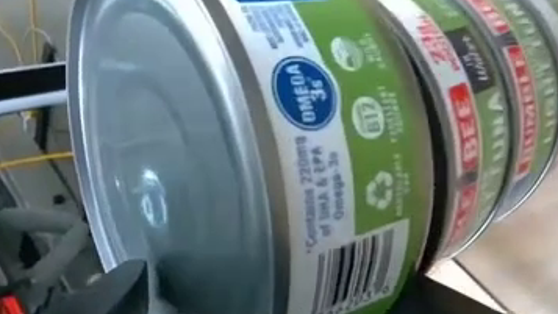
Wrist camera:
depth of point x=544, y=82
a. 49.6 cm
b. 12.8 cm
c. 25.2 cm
b. 12.8 cm

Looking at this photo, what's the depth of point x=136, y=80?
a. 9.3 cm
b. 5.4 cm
a. 9.3 cm

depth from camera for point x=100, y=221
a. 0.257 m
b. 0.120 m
b. 0.120 m

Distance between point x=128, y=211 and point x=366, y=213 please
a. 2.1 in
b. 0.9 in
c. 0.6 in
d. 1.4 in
a. 2.1 in

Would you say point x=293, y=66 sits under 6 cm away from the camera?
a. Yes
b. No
b. No

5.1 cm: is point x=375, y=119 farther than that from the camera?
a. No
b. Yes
b. Yes

